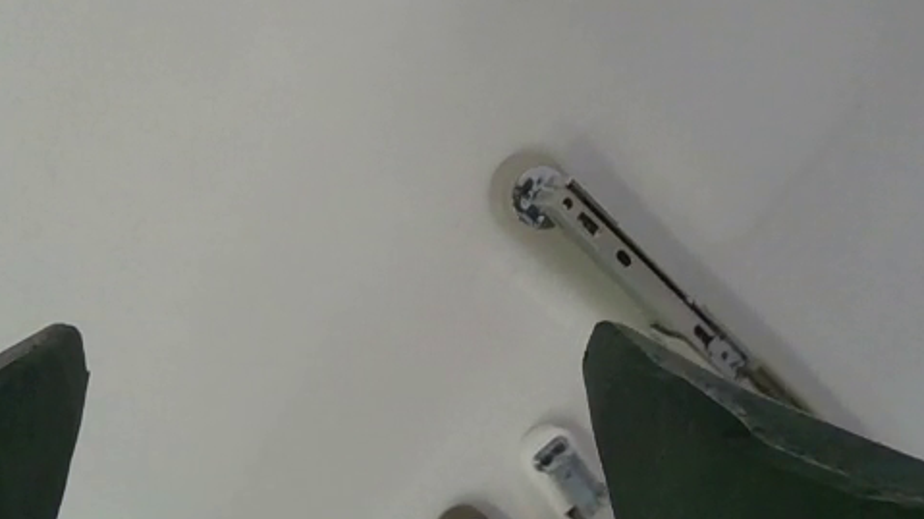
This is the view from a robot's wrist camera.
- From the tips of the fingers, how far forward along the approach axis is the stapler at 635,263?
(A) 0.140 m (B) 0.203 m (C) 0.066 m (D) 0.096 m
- (A) 0.140 m
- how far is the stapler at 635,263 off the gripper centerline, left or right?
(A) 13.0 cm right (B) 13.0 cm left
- (A) 13.0 cm right
